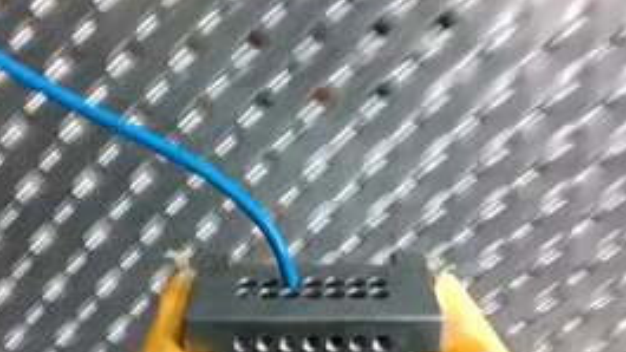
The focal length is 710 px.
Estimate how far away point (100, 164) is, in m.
0.244
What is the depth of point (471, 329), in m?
0.123
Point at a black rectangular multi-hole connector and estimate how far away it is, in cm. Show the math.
Pixel: (348, 324)
Edges: (185, 316), (440, 313)
Span in pixels = √((440 − 185)² + (316 − 313)²) = 255 px
Real span ≈ 4.2 cm
Distance = focal length × real span ÷ span in pixels = 710 × 4.2 ÷ 255 = 11.7 cm
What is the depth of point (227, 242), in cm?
25.5
